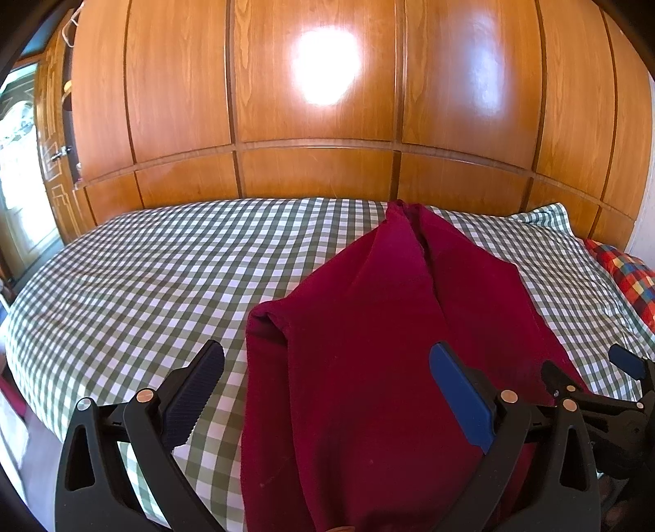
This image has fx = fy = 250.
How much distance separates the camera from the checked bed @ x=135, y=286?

Roughly 33.3 cm

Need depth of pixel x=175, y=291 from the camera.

Roughly 33.1 cm

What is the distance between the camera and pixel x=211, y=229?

Roughly 48.0 cm

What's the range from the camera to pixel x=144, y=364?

Roughly 22.5 cm

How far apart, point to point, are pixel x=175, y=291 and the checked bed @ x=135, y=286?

Roughly 9.0 cm

